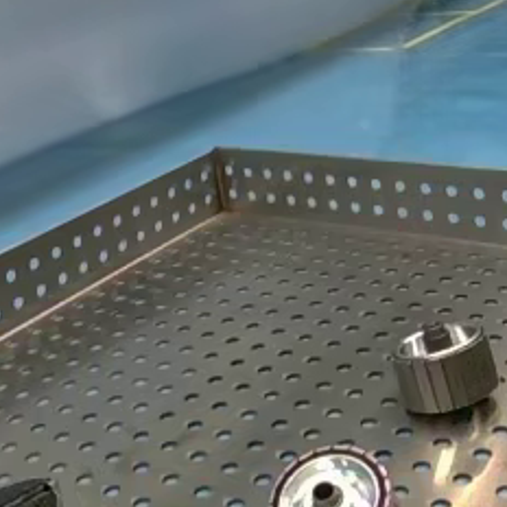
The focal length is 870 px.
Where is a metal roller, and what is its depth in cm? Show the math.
Position in the image: (444, 366)
Edges: (399, 378), (489, 354)
Apparent span = √((489 - 399)² + (378 - 354)²) = 93 px
Real span ≈ 3.3 cm
Distance from the camera = focal length · real span / apparent span = 870 · 3.3 / 93 = 30.9 cm
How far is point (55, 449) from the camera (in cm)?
32.8
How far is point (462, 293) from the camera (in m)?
0.389
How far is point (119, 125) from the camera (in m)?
0.732
